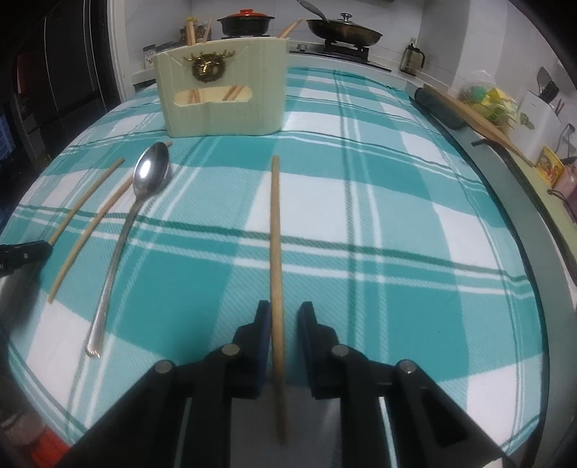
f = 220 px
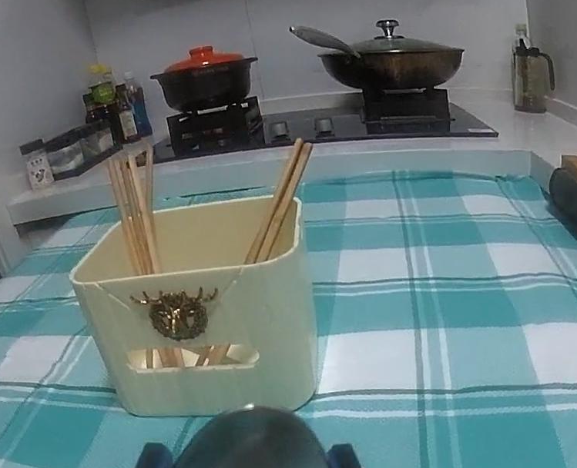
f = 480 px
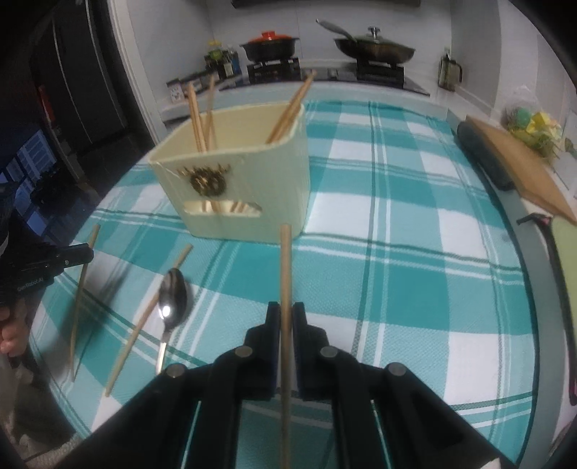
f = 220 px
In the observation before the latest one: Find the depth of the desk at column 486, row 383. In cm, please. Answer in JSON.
{"value_cm": 32.9}
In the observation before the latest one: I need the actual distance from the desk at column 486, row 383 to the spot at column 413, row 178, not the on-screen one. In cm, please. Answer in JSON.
{"value_cm": 49.8}
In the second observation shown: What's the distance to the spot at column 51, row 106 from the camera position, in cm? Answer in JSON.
{"value_cm": 108.1}
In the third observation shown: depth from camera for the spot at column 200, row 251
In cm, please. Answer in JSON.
{"value_cm": 26.8}
